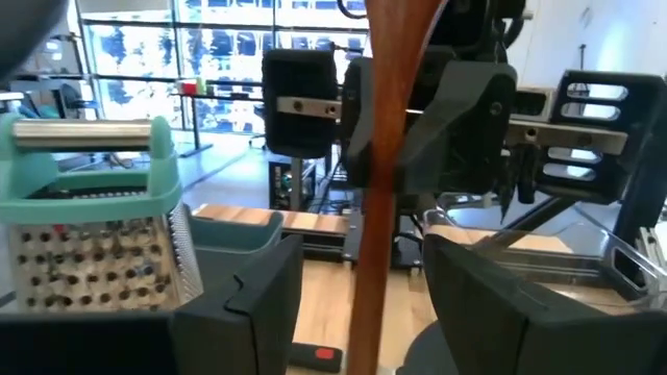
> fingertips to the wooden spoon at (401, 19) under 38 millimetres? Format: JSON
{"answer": false}
